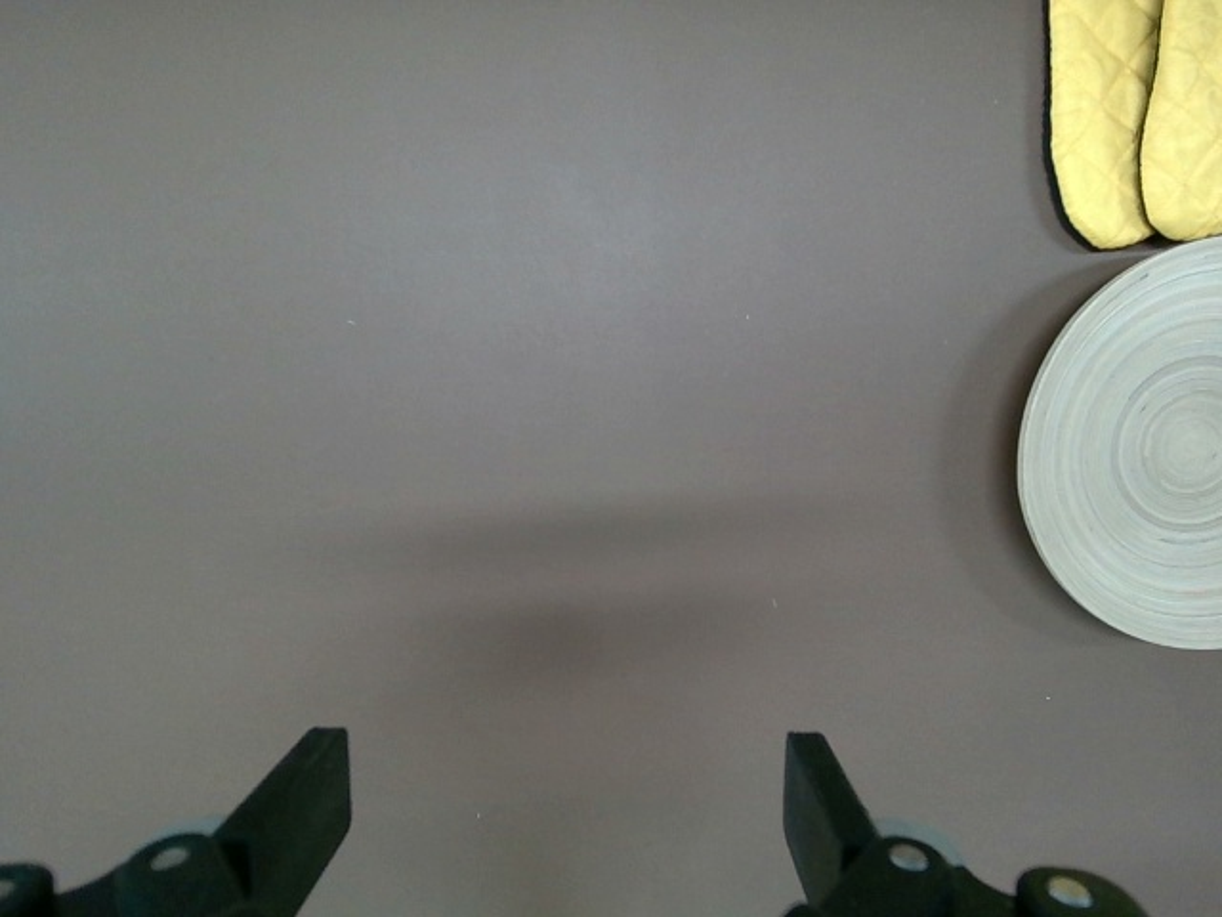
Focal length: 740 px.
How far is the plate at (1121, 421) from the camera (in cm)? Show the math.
Physical size ≈ 25.8 cm
Edge pixels: (1119, 276), (1119, 629)
Apparent size = 629 − 276 = 353 px
Distance from the camera = focal length × physical size ÷ apparent size = 740 × 25.8 ÷ 353 = 54.1 cm
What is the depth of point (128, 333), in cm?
51.5
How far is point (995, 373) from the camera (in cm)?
54.2
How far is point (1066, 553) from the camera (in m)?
0.54
